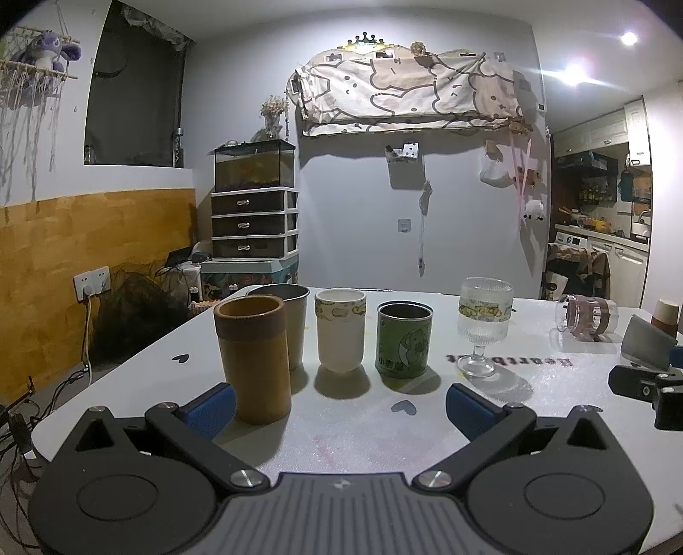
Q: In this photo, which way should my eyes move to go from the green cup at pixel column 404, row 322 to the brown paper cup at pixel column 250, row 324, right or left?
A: left
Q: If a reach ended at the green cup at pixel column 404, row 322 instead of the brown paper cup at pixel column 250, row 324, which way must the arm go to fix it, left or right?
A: left
